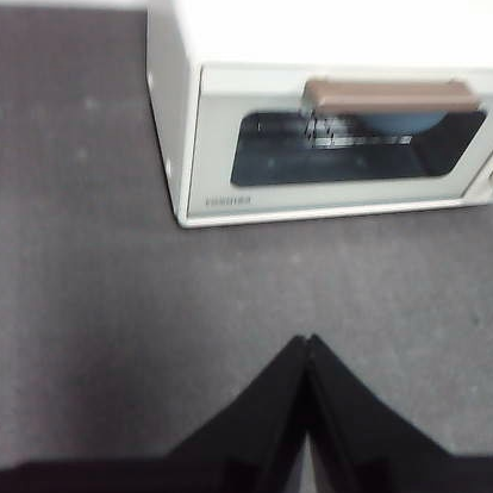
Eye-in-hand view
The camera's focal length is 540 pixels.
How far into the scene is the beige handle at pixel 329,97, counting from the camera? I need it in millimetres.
About 365 mm.
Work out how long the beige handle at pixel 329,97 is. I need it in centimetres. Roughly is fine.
About 13 cm.
